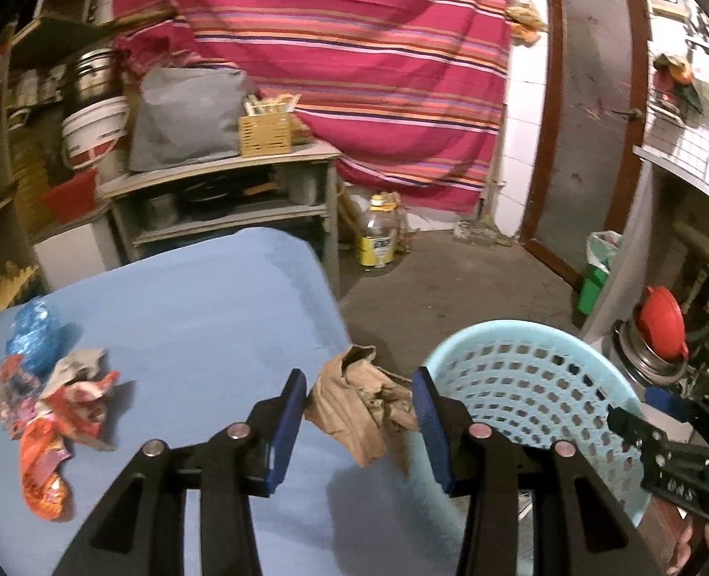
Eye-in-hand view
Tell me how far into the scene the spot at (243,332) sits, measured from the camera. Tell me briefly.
The spot at (243,332) lies at roughly 28.7 cm from the camera.
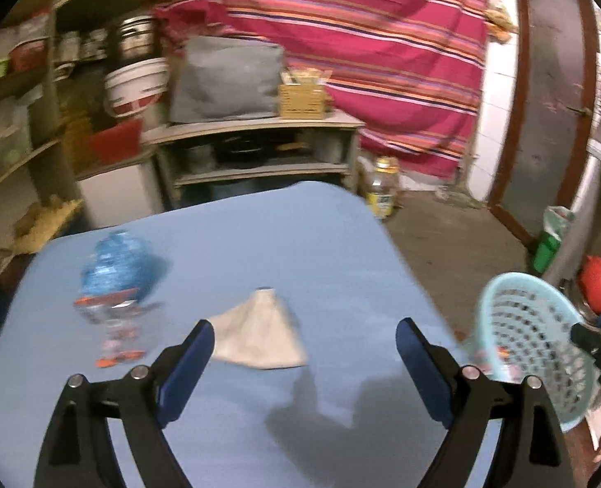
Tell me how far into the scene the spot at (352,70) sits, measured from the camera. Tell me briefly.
The spot at (352,70) lies at roughly 102.2 cm from the camera.
